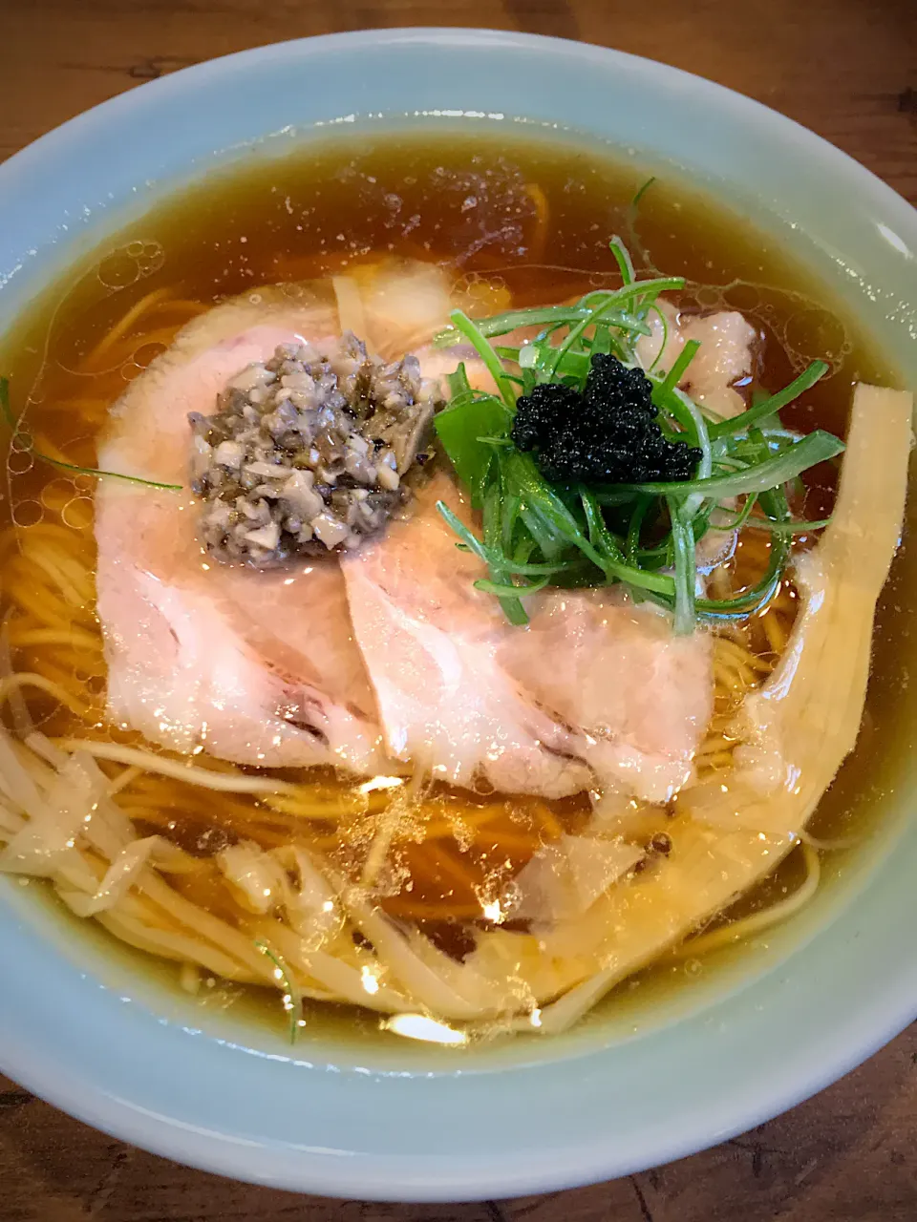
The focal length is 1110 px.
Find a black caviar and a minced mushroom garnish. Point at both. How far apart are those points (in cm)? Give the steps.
Black caviar: pixel (601, 429), depth ≈ 19.1 cm
Minced mushroom garnish: pixel (309, 451), depth ≈ 21.1 cm
Difference in the image plane ≈ 5.3 cm
Depth difference = 21.1 - 19.1 = 2.0 cm
Total distance = sqrt(difference in the image plane^2 + depth difference^2) = sqrt(5.3^2 + 2.0^2) = 5.7 cm
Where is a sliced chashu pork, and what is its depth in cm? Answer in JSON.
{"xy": [202, 606], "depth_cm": 22.0}
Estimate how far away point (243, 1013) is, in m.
0.191
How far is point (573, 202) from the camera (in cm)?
27.4
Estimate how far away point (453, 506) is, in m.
0.227
